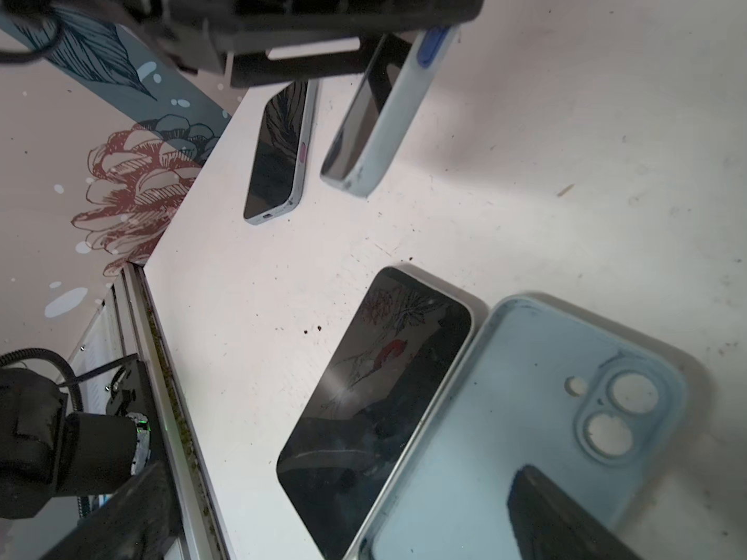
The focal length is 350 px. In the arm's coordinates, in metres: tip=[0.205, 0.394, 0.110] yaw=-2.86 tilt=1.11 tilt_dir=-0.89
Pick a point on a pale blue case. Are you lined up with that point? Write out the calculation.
Pale blue case: pixel (437, 550)
Spot straight below the gripper: (466, 484)
Gap right in the picture ≈ -0.018 m
Gap up in the picture ≈ -0.024 m
Picture right, in the arm's axes = (cos(yaw), sin(yaw)) = (cos(-2.86), sin(-2.86)) = (-0.961, -0.278)
Picture up, in the arm's axes = (-sin(yaw), cos(yaw)) = (0.278, -0.961)
Move = gap right × picture right + gap up × picture up = -0.018 × (-0.961, -0.278) + (-0.024) × (0.278, -0.961) = (0.011, 0.028) m
Target = tip + move = (0.205, 0.394) + (0.011, 0.028) = (0.216, 0.422) m
Distance to move = √(0.011² + 0.028²) = 0.030 m
Lined up (within 0.02 m)? 0.030 ≥ 0.02, so no
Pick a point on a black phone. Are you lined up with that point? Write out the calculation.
Black phone: pixel (405, 336)
Spot straight below the gripper: (466, 484)
Gap right in the picture ≈ -0.020 m
Gap up in the picture ≈ 0.069 m
Picture right, in the arm's axes = (cos(yaw), sin(yaw)) = (cos(-2.86), sin(-2.86)) = (-0.961, -0.278)
Picture up, in the arm's axes = (-sin(yaw), cos(yaw)) = (0.278, -0.961)
Move = gap right × picture right + gap up × picture up = -0.020 × (-0.961, -0.278) + 0.069 × (0.278, -0.961) = (0.038, -0.061) m
Target = tip + move = (0.205, 0.394) + (0.038, -0.061) = (0.243, 0.333) m
Distance to move = √(0.038² + (-0.061)²) = 0.072 m
Lined up (within 0.02 m)? 0.072 ≥ 0.02, so no
